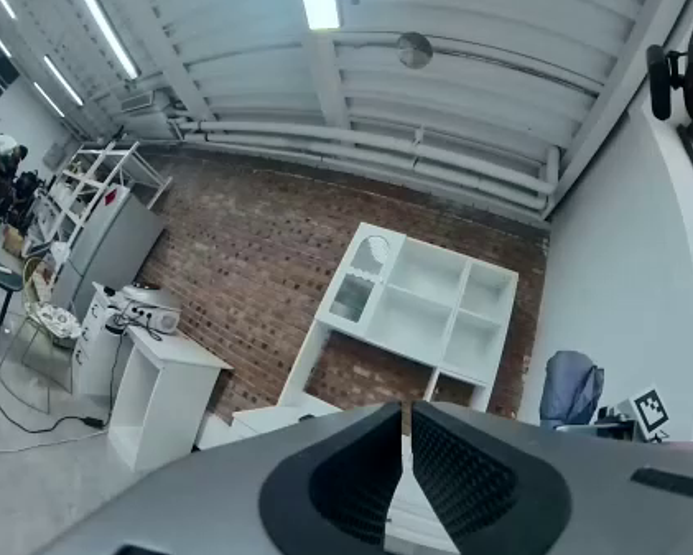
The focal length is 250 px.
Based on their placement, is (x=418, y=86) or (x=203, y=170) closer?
(x=418, y=86)

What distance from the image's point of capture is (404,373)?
143.4 centimetres

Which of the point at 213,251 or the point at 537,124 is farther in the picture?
the point at 213,251

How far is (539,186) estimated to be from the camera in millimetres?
1233

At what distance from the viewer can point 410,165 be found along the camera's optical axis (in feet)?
5.571

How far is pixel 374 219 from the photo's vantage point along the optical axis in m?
1.919

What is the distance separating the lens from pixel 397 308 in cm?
151.6

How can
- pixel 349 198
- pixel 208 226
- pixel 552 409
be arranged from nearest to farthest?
pixel 552 409 → pixel 349 198 → pixel 208 226

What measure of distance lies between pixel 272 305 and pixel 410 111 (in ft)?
5.983

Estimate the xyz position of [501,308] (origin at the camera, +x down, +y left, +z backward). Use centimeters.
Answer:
(18.0, -88.2, -124.1)

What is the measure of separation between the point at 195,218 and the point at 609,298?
10.500ft

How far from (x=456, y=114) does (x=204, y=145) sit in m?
2.944

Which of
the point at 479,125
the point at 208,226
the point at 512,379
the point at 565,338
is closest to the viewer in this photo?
the point at 565,338

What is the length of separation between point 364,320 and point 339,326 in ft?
0.443

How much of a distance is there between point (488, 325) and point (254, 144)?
2548 mm

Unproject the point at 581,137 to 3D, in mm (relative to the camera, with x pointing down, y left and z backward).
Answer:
(-926, -1410, -1006)

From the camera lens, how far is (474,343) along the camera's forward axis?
1325 mm

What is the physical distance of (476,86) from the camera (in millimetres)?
1270

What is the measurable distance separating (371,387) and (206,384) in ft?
3.482

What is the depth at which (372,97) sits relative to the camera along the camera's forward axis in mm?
1756

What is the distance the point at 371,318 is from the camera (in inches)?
50.47

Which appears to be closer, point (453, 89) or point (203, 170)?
point (453, 89)

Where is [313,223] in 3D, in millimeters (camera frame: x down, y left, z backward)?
(-437, 271, -2026)
